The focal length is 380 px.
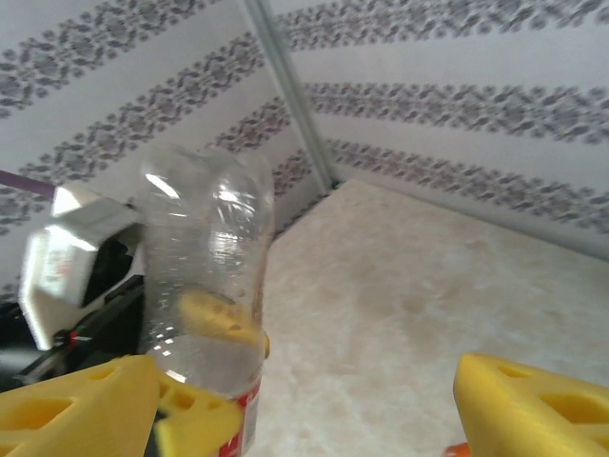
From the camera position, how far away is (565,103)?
0.422m

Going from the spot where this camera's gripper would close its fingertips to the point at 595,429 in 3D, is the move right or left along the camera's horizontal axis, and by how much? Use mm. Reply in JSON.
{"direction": "right", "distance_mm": 45}

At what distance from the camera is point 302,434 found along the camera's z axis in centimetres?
48.6

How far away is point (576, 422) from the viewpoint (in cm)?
7.1

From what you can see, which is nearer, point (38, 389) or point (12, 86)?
point (38, 389)

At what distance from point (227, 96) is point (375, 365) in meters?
0.554

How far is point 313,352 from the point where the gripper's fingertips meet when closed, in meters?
0.501

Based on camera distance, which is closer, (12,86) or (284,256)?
(12,86)

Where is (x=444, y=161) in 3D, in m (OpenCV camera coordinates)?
(0.234, -0.119, 0.624)

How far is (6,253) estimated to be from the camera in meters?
0.596

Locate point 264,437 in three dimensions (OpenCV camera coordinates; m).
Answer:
(-0.055, 0.277, 0.503)

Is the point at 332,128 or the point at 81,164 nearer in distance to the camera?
the point at 81,164

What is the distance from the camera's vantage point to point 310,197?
93.4cm

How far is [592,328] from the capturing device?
444mm

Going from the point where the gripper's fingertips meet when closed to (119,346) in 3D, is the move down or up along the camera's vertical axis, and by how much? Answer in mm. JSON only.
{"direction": "down", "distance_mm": 27}

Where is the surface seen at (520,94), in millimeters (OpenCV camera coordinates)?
(265, -169, 454)

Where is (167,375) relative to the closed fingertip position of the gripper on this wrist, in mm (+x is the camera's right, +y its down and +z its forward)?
(-67, 34, 88)

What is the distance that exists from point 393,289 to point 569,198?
273 millimetres

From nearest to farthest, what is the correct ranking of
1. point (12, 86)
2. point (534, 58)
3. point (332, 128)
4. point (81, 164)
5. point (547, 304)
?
1. point (534, 58)
2. point (547, 304)
3. point (12, 86)
4. point (81, 164)
5. point (332, 128)

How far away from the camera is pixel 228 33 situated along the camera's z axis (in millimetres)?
689

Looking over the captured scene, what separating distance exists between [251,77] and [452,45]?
40.3cm

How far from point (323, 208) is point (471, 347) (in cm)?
44.8

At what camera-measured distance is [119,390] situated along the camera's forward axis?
0.076 m

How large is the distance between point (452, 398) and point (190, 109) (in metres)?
0.631

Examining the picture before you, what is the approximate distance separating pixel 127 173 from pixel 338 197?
43.4cm

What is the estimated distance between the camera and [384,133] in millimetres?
690

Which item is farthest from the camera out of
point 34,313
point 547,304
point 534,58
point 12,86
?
point 12,86
